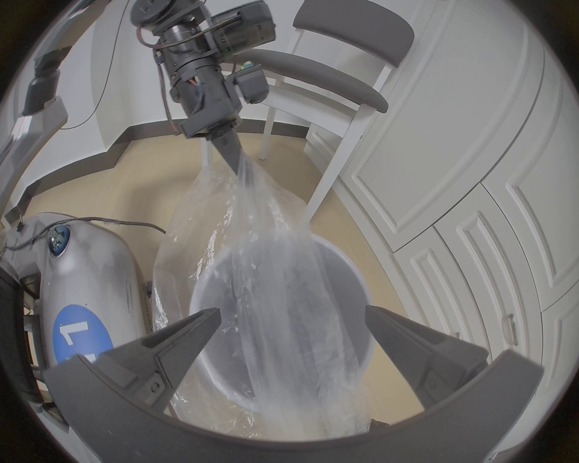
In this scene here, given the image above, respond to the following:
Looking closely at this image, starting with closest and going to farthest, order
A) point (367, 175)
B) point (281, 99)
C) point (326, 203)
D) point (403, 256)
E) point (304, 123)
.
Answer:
point (281, 99) → point (403, 256) → point (367, 175) → point (326, 203) → point (304, 123)

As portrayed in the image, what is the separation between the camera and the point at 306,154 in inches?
36.16

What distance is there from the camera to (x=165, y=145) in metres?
0.628

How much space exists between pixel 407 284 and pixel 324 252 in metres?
0.459

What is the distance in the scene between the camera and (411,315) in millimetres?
444

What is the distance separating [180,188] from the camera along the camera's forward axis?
1.656ft

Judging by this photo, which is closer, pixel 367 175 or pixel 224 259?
pixel 224 259

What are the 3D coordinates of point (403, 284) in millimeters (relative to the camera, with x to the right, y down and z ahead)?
(415, 191, 477)

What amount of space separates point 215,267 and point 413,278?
585 mm

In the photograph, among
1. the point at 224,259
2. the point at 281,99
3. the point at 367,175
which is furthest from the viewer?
the point at 367,175

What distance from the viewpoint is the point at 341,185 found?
0.697 metres

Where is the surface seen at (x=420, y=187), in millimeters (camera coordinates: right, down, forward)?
(400, -137, 379)

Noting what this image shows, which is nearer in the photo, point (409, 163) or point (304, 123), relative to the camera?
point (409, 163)

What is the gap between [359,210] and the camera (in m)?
0.627

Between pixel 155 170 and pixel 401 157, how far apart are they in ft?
3.139

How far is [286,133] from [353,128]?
3.082 ft

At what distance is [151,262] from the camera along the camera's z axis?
334 mm

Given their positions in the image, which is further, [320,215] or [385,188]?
[320,215]

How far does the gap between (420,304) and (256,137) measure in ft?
3.864

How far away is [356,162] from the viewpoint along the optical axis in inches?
23.08

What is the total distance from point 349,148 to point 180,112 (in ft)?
3.123

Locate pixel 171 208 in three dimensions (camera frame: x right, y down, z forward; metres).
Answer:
(-0.400, -0.081, 0.450)

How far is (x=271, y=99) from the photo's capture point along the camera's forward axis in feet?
0.747
